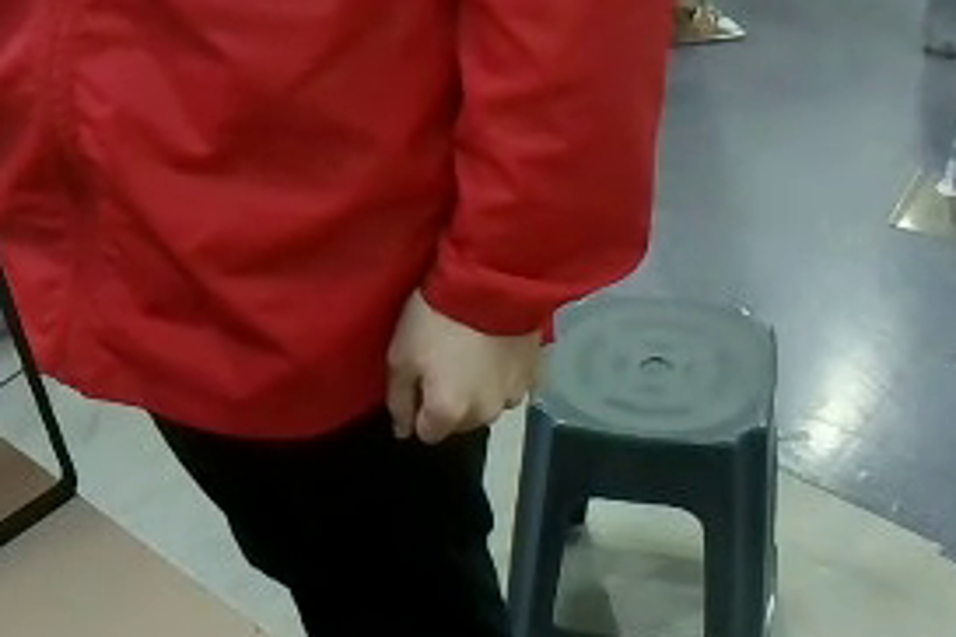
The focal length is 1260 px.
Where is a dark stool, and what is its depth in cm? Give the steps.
Location: (656, 404)
Endpoints: (521, 500), (772, 525)
Span in pixels = sqrt((772 - 521)^2 + (525 - 500)^2) = 252 px
Real span ≈ 27.4 cm
Distance = focal length * real span / span in pixels = 1260 * 27.4 / 252 = 137.0 cm
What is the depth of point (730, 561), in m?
1.29
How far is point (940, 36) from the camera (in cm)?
279.1
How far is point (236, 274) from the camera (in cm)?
63.2
